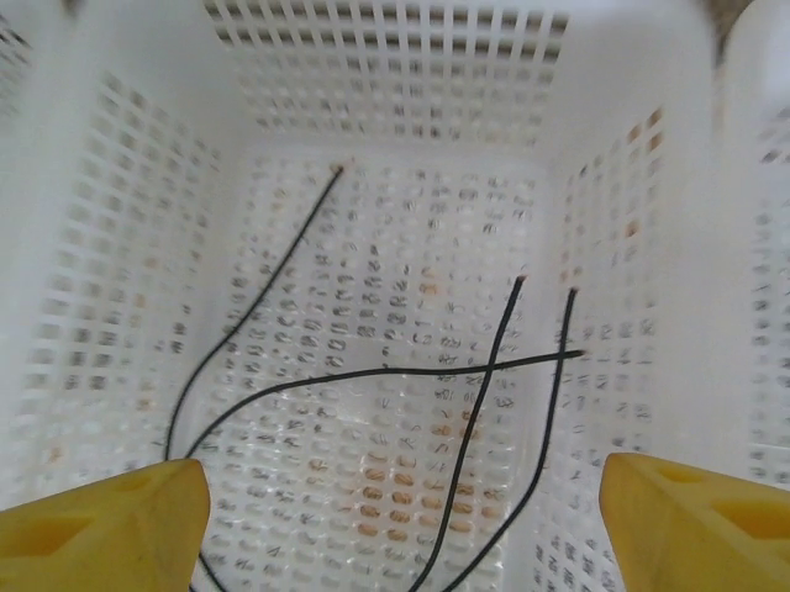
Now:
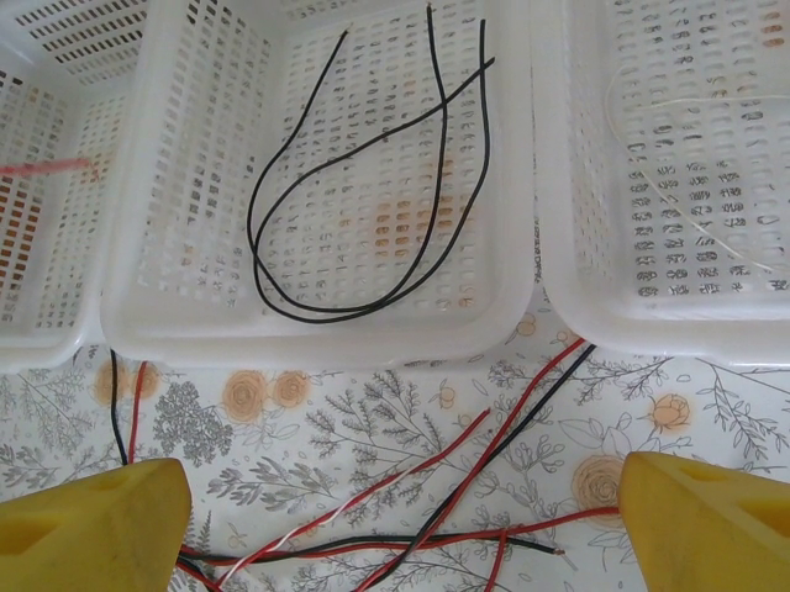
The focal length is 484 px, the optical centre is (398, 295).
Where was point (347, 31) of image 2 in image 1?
[343, 168]
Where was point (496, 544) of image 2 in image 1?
out of view
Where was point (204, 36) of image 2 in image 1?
[117, 171]
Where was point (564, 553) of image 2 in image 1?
out of view
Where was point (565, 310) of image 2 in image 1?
out of view
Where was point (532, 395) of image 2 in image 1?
out of view
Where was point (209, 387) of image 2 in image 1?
out of view
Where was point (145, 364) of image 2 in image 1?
out of view
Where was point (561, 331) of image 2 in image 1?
out of view
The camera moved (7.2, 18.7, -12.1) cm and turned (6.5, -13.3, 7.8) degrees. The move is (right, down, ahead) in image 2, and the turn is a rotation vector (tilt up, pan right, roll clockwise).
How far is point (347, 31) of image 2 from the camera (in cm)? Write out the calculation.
In image 1: (343, 168)
Lens distortion: small
Without the rotation = (343, 168) rotated by (-6.5, 13.3, -7.8) degrees = (443, 226)
Disparity in y = 226 - 31 = 195 px
Pixels from centre = 226 - 295 = -69 px
Depth = (focal length * move down - pixels from centre * move ahead) / disparity = (484 * 18.7 - (-69) * (-12.1)) / 195 = (9050.8 - 834.9) / 195 = 8215.9 / 195 = 42.1 cm
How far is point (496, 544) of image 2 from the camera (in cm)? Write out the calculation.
In image 1: out of view, so can't triangulate
Depth by eye ~ 28.3 cm
